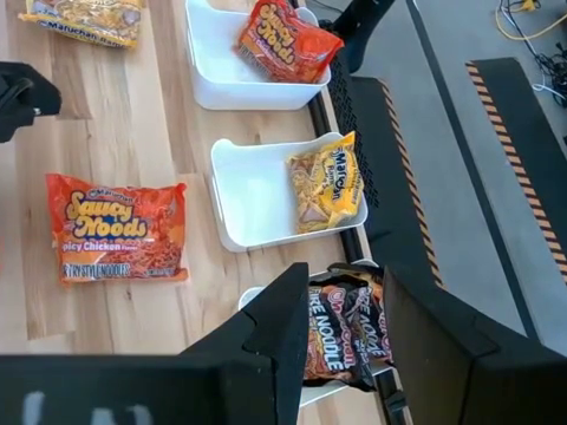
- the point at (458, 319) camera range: 0.069m
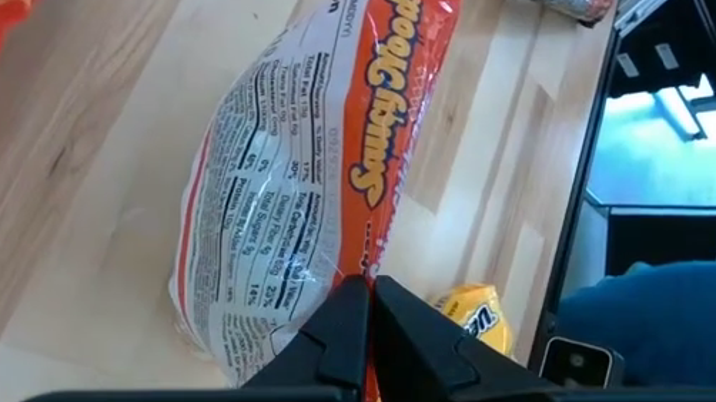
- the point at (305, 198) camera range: 0.114m
